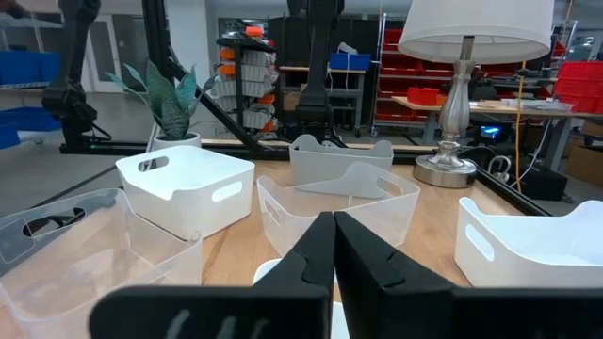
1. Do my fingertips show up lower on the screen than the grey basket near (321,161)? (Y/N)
Y.
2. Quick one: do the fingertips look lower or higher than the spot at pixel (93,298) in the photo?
Higher.
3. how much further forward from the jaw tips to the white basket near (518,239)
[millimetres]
236 millimetres forward.
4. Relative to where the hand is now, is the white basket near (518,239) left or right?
right
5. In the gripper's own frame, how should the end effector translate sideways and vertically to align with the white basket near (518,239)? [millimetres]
265 millimetres right, then 162 millimetres down.
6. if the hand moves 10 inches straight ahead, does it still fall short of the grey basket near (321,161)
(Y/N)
Y.
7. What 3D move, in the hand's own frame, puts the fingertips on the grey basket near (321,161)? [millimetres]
23 millimetres right, then 122 millimetres down, then 429 millimetres forward.
